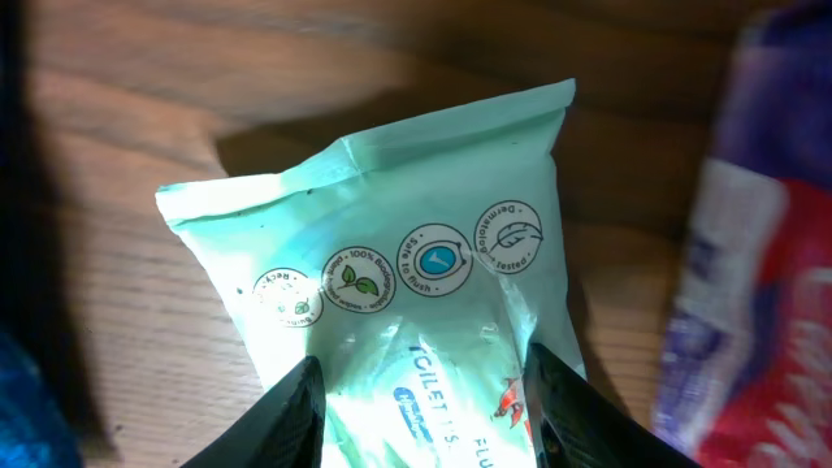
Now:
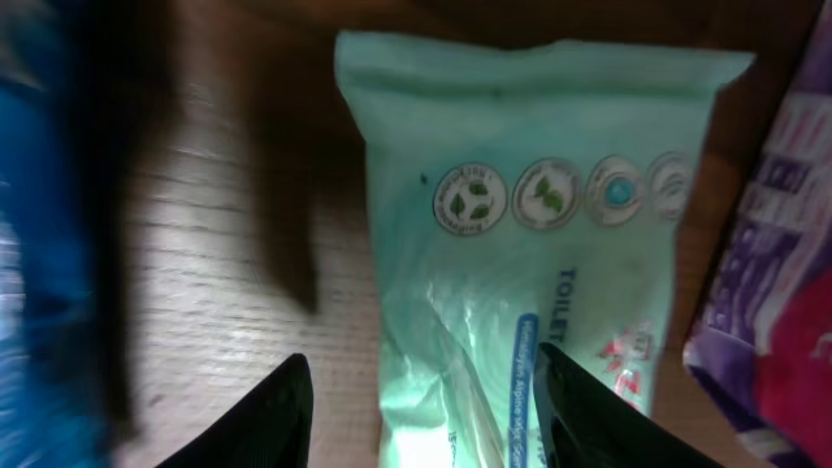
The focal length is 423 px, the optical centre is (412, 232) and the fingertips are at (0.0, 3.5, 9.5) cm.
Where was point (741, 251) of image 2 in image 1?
[677, 342]
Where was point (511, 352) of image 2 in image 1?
[405, 424]
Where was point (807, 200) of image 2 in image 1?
[725, 296]
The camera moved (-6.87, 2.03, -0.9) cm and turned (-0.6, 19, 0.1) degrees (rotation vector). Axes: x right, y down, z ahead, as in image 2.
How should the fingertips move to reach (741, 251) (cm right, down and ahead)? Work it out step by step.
In image 1: (677, 342)
Lens distortion: small
Without the rotation = (677, 342) rotated by (0.6, -19, -0.1) degrees = (510, 323)
Shift in x = 510 - 741 = -231 px
Pixels from centre = 510 - 412 = 98 px
Depth = (focal length * move right - pixels from centre * move ahead) / shift = (423 * (-6.87) - 98 * (-0.9)) / (-231) = (-2906.01 - (-88.2)) / (-231) = -2817.81 / (-231) = 12.2 cm
Right of the camera = (x - centre x) * depth / focal length = (741 - 412) * 12.2 / 423 = 9.5 cm
Down from the camera = (y - centre y) * depth / focal length = (251 - 232) * 12.2 / 423 = 0.5 cm
From the fingertips = (right, down, depth) - fingertips = (9.5, 0.5, 12.2) - (0.0, 3.5, 9.5) = (9.5, -3.0, 2.7) cm
Between the fingers? no
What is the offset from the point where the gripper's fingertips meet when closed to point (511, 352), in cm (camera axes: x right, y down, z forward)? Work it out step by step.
In image 1: (405, 424)
Lens distortion: small
Without the rotation = (405, 424) rotated by (0.6, -19, -0.1) degrees = (259, 431)
Shift in x = 259 - 511 = -252 px
Pixels from centre = 259 - 412 = -153 px
Depth = (focal length * move right - pixels from centre * move ahead) / shift = (423 * (-6.87) - (-153) * (-0.9)) / (-252) = (-2906.01 - 137.7) / (-252) = -3043.71 / (-252) = 12.1 cm
Right of the camera = (x - centre x) * depth / focal length = (511 - 412) * 12.1 / 423 = 2.8 cm
Down from the camera = (y - centre y) * depth / focal length = (352 - 232) * 12.1 / 423 = 3.4 cm
From the fingertips = (right, down, depth) - fingertips = (2.8, 3.4, 12.1) - (0.0, 3.5, 9.5) = (2.8, -0.1, 2.6) cm
Between the fingers? no
